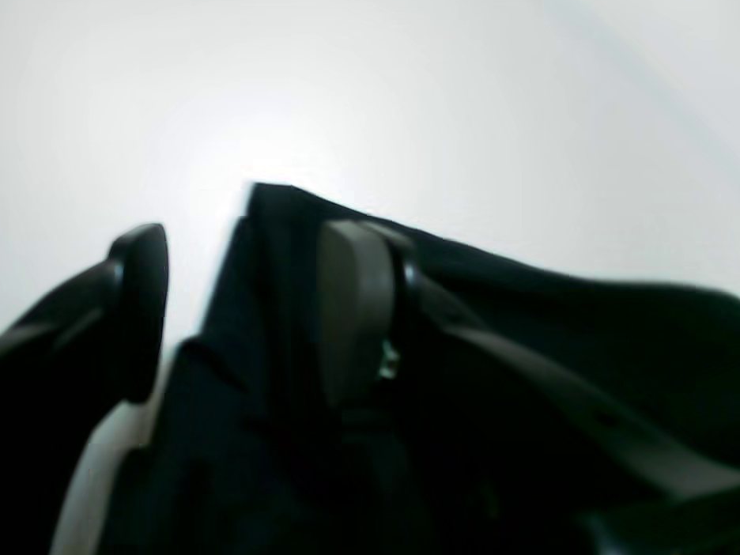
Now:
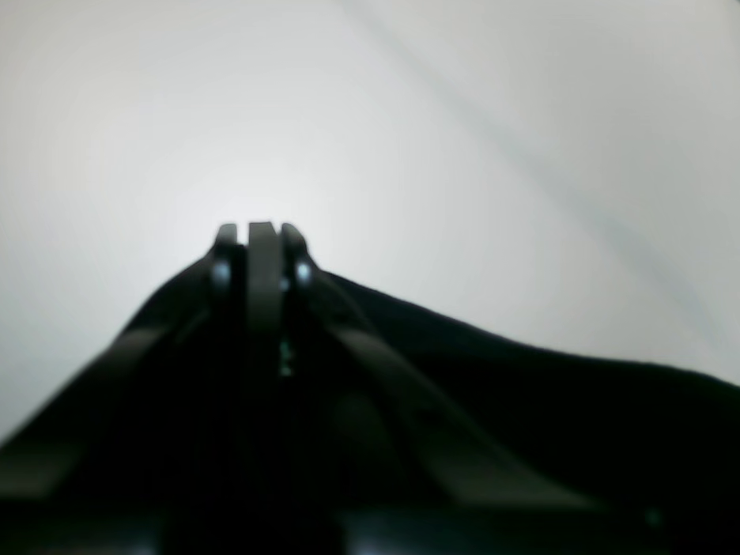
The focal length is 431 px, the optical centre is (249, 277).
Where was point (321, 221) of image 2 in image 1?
[358, 106]
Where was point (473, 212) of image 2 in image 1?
[532, 92]
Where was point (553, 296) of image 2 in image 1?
[623, 182]
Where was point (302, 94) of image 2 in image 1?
out of view
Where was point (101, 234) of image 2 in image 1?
[113, 125]
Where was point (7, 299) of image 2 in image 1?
[14, 196]
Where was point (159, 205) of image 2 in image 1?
[175, 93]
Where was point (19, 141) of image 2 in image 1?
[18, 29]
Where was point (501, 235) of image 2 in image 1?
[563, 117]
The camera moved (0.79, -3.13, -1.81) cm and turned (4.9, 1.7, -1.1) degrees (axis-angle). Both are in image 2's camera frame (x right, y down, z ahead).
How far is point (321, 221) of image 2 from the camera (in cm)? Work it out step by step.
Same point in image 1: (358, 106)
Lens distortion: small
Corrected for the turn = (358, 106) rotated by (-4.9, -1.7, 1.1) degrees = (344, 150)
Parallax in y = 150 - 221 = -71 px
Pixels from centre = 150 - 277 = -127 px
Depth = (focal length * move down - pixels from centre * move ahead) / parallax = (431 * (-3.13) - (-127) * (-1.81)) / (-71) = (-1349.03 - 229.87) / (-71) = -1578.9 / (-71) = 22.2 cm
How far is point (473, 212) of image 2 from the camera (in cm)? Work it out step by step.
Same point in image 1: (532, 92)
Lens distortion: small
Corrected for the turn = (532, 92) rotated by (-4.9, -1.7, 1.1) degrees = (509, 142)
Parallax in y = 142 - 212 = -70 px
Pixels from centre = 142 - 277 = -135 px
Depth = (focal length * move down - pixels from centre * move ahead) / parallax = (431 * (-3.13) - (-135) * (-1.81)) / (-70) = (-1349.03 - 244.35) / (-70) = -1593.38 / (-70) = 22.8 cm
